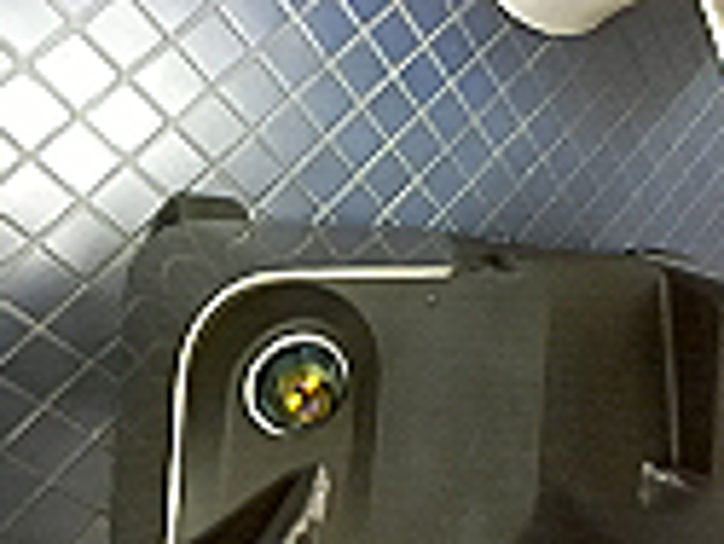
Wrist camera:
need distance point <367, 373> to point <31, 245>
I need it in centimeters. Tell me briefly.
Estimated: 34.4 cm.

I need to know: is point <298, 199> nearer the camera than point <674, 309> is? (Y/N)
N.

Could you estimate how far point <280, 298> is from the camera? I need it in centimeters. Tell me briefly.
The camera is 27.0 cm from point <280, 298>.

